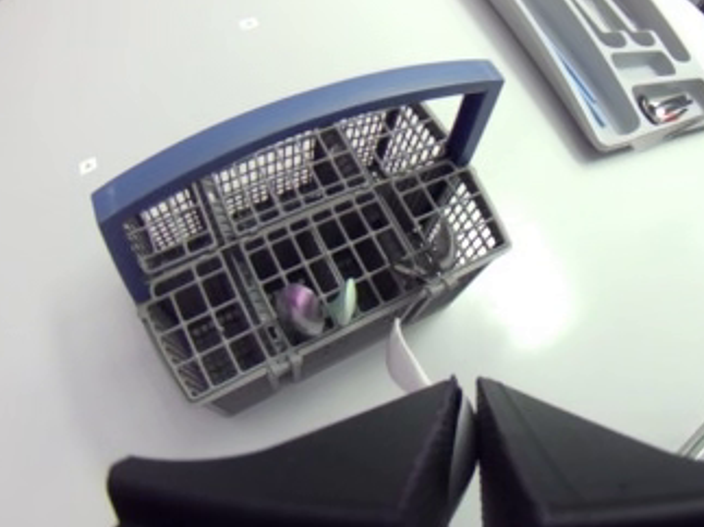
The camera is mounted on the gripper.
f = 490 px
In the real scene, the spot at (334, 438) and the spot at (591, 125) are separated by 19.8 inches, point to point.
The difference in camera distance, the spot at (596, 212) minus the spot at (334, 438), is 15.6 inches.
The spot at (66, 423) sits 13.3 inches from the camera.
